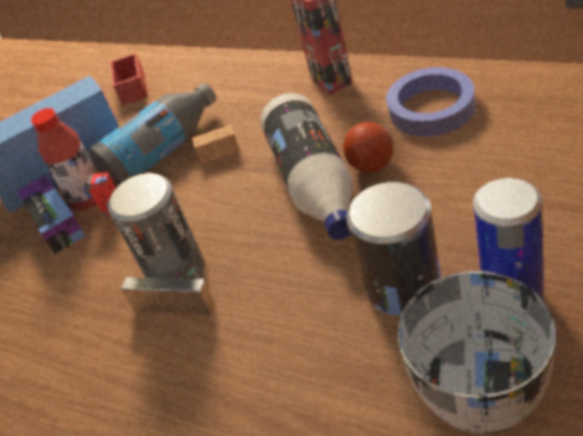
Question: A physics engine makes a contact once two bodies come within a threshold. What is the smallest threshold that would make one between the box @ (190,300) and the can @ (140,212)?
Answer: About 0.005 metres

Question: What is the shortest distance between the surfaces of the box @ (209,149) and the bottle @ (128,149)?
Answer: About 0.019 metres

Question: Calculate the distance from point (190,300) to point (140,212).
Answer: About 0.106 metres

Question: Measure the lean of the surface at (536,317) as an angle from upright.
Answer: About 4 degrees

